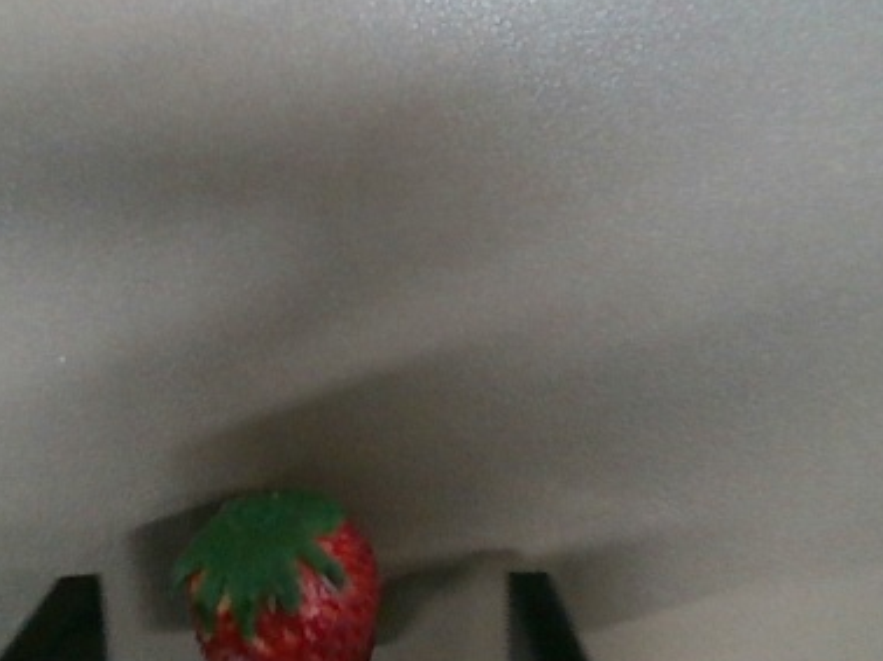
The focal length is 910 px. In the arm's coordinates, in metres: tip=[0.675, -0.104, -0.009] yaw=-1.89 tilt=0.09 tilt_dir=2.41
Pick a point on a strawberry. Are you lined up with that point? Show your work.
Strawberry: pixel (288, 599)
Spot straight below the gripper: (306, 608)
Error right in the picture ≈ -0.001 m
Error up in the picture ≈ 0.012 m
Picture right, in the arm's axes = (cos(yaw), sin(yaw)) = (cos(-1.89), sin(-1.89)) = (-0.314, -0.949)
Picture up, in the arm's axes = (-sin(yaw), cos(yaw)) = (0.949, -0.314)
Move = error right × picture right + error up × picture up = -0.001 × (-0.314, -0.949) + 0.012 × (0.949, -0.314) = (0.012, -0.003) m
Target = tip + move = (0.675, -0.104) + (0.012, -0.003) = (0.687, -0.107) m
Distance to move = √(0.012² + (-0.003)²) = 0.012 m
Lined up (within 0.02 m)? 0.012 < 0.02, so yes
